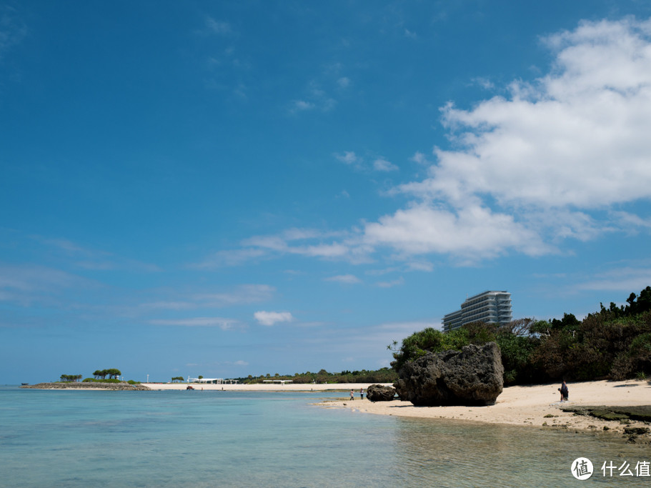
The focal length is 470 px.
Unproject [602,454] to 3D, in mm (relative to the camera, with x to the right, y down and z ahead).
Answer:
(9069, 6896, 15222)

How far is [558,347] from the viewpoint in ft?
137

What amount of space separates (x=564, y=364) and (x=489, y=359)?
41.7 feet

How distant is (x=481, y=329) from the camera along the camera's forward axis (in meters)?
57.5

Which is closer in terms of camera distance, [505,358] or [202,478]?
[202,478]

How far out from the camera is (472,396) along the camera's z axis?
3209 centimetres

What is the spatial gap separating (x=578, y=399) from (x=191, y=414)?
30.4 m

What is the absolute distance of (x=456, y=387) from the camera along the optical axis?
3222 centimetres

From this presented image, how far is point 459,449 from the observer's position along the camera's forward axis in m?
17.0

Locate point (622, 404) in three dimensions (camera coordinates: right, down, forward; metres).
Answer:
(15.57, 8.46, 24.38)

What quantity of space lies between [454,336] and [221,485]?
49.8 m

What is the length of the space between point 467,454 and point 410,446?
2760 millimetres

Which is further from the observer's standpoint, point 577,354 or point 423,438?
point 577,354

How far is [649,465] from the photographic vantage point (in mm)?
13339

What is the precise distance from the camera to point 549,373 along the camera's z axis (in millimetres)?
41941

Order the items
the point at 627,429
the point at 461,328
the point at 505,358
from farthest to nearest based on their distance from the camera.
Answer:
the point at 461,328
the point at 505,358
the point at 627,429

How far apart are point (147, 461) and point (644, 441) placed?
18.0 meters

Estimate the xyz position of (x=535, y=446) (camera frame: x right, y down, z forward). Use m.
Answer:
(7.72, 7.44, 17.07)

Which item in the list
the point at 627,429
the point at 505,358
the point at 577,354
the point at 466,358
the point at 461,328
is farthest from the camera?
the point at 461,328

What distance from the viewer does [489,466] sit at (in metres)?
14.0

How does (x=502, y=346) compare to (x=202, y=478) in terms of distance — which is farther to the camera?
(x=502, y=346)

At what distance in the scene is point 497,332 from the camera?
62.6m

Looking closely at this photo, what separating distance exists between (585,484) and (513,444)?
240 inches
